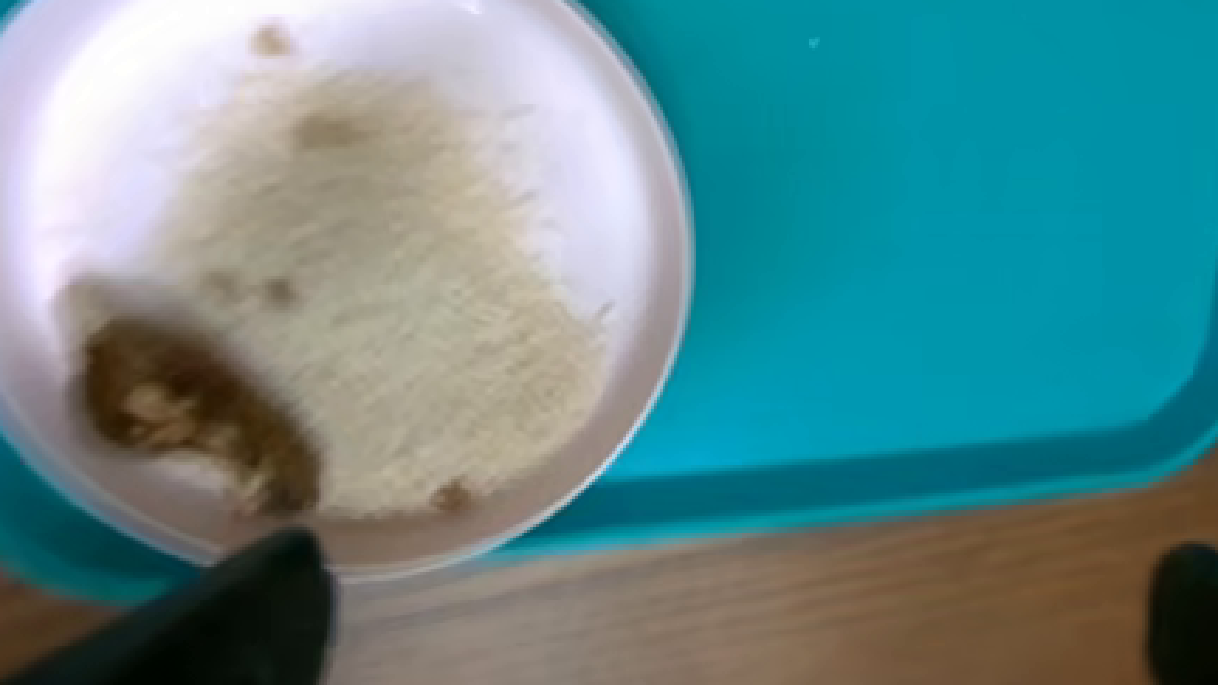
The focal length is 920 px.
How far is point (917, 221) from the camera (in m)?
0.296
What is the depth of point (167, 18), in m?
0.221
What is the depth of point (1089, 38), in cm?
29.2
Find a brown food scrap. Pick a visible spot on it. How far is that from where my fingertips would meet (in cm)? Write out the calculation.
Where the fingertips would meet: at (736, 579), depth ≈ 9.5 cm
Brown food scrap: at (167, 396), depth ≈ 23.6 cm
Forward = object depth − fingertip depth = 23.6 − 9.5 = 14.1 cm
Right of the fingertips ≈ -14.9 cm
Down from the fingertips ≈ 0.3 cm
Total distance = √(forward² + right² + down²) = √(14.1² + (-14.9)² + 0.3²) = 20.5 cm
